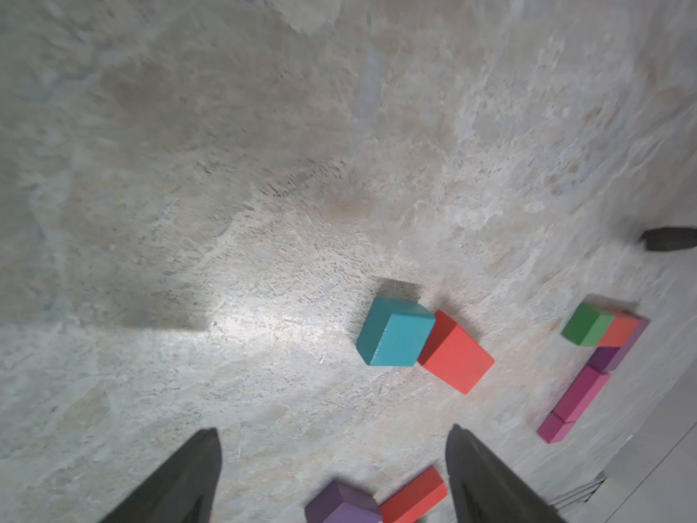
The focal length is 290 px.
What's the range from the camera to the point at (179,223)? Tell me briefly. About 0.093 m.
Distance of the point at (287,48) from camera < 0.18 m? Yes
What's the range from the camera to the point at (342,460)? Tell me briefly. About 0.186 m.
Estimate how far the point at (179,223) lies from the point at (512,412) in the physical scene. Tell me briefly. approx 0.315 m
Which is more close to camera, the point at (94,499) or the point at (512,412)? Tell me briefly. I'd say the point at (94,499).
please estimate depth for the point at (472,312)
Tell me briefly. The depth is 0.184 m.
